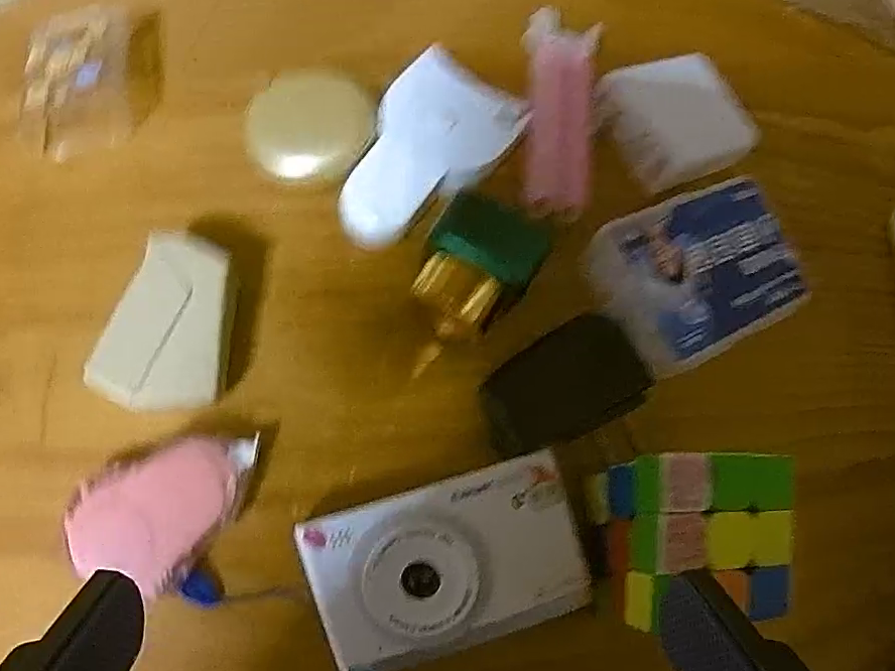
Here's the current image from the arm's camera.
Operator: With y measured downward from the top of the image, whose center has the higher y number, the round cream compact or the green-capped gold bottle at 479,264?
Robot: the green-capped gold bottle
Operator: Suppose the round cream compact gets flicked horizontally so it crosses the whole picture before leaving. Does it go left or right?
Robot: right
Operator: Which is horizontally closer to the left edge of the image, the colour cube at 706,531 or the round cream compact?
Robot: the round cream compact
